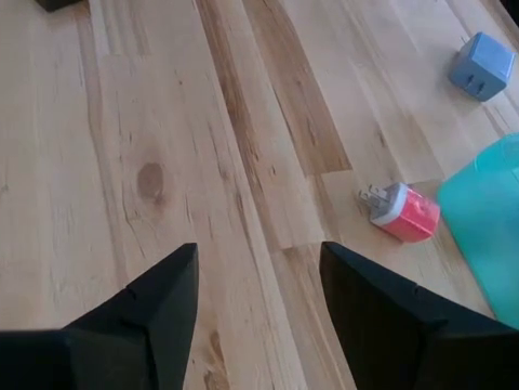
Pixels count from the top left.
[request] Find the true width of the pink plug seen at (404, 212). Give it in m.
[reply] 0.032 metres
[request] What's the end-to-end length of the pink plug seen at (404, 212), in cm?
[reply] 5.1 centimetres
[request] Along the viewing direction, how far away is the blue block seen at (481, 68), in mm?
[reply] 328 millimetres
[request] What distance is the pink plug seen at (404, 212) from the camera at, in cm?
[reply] 23.3 centimetres
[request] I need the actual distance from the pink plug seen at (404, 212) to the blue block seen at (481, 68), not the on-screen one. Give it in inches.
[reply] 7.9 inches
